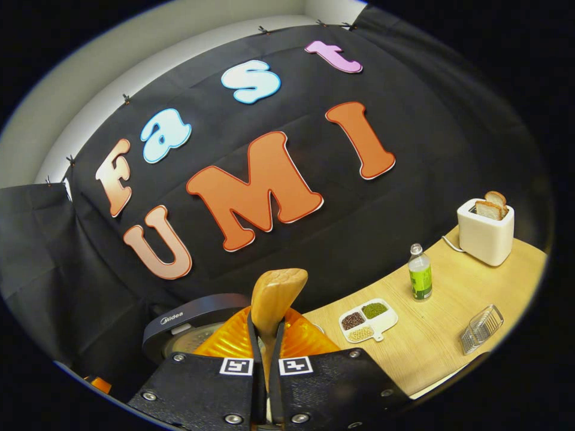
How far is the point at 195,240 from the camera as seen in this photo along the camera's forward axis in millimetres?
639

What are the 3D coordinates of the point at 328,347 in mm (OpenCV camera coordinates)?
(25, 78, 77)

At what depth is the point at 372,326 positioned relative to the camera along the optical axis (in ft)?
1.36

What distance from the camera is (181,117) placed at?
1.766 ft

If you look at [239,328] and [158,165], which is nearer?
[239,328]

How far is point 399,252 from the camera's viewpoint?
0.62 meters

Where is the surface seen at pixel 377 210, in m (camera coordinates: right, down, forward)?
(0.303, -0.021, 0.595)

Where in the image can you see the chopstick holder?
(481, 328)

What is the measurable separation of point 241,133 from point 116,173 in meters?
0.62

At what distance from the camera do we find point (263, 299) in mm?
101

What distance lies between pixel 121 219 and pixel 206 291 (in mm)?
540

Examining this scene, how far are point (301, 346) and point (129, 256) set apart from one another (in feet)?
3.34

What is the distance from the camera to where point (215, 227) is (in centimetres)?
62.7

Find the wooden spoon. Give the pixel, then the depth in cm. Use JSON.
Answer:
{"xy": [275, 294], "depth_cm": 10.2}

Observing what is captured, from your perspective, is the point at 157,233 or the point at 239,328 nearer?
the point at 239,328

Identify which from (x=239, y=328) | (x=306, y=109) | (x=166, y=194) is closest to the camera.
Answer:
(x=239, y=328)

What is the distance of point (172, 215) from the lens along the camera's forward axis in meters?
0.62

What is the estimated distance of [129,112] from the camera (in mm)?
521

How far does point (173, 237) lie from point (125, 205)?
0.30m
